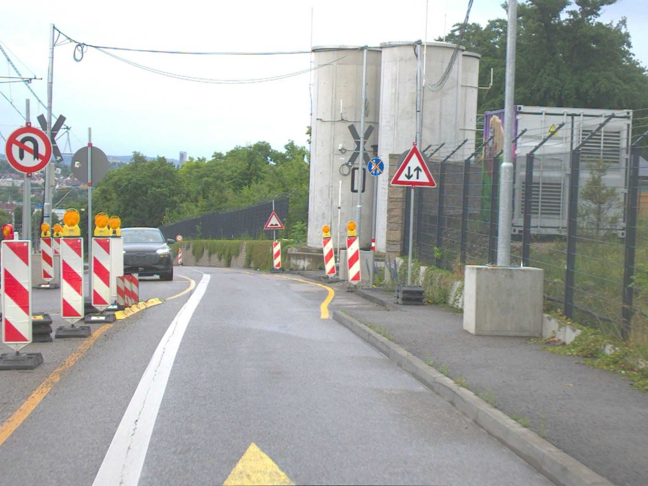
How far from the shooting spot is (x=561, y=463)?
822 centimetres

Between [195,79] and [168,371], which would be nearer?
[168,371]

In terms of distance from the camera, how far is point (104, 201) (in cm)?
2198

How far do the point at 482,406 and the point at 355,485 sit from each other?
114 inches

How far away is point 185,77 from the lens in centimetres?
3745

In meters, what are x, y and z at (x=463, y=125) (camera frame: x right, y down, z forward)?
(5.34, -4.46, 53.26)

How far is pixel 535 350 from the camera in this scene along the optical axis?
16.3 m

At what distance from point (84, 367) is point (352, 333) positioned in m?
6.35

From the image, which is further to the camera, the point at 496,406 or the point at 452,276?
the point at 452,276

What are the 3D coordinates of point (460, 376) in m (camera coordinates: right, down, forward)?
(1.22, 1.19, 12.42)

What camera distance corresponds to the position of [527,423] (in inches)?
389

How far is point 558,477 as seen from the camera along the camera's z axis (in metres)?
8.00

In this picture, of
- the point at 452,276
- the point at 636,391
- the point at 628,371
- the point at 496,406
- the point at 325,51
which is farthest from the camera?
the point at 325,51

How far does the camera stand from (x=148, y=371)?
14.1 metres

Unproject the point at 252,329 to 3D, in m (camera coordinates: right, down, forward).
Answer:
(-1.05, 1.26, 20.26)

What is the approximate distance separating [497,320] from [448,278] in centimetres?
847

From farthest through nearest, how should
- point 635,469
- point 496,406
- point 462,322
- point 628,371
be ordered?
point 462,322 > point 628,371 > point 496,406 > point 635,469

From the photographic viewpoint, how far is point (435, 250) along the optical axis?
28352 millimetres

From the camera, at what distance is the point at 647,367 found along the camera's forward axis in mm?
12973

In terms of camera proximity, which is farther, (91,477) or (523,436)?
(523,436)

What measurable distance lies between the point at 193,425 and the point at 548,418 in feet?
8.71

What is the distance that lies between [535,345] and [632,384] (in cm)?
417

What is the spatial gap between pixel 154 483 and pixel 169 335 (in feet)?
36.7
